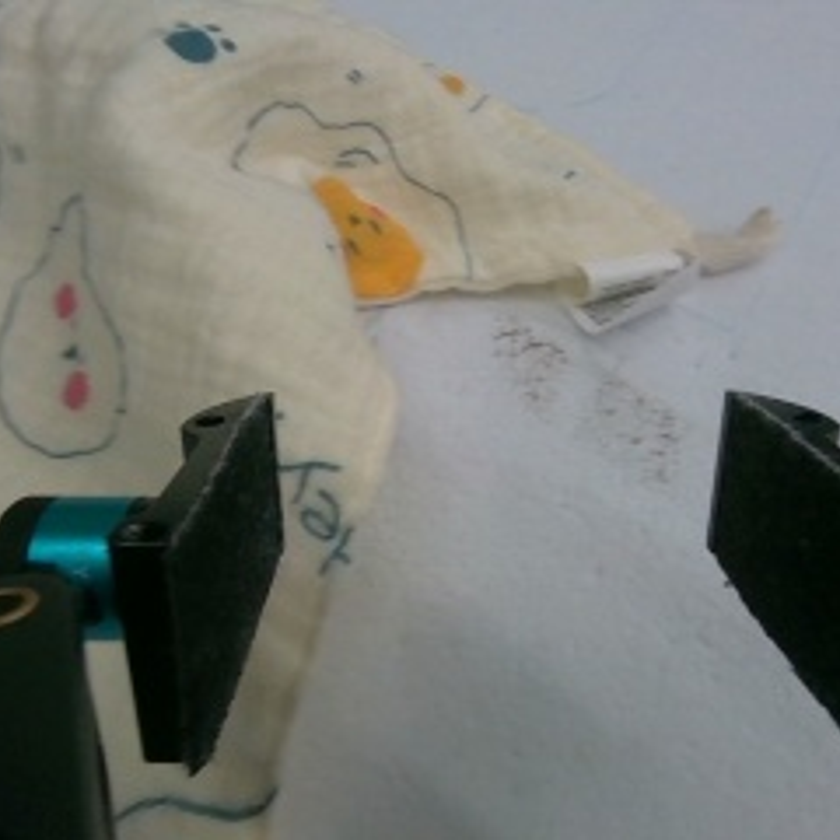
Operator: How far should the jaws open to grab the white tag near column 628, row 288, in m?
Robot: 0.014 m
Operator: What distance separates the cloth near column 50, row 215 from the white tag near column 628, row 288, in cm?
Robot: 14.2 cm
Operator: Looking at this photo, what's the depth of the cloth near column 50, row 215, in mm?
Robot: 180 mm
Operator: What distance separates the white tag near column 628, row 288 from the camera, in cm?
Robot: 19.3 cm
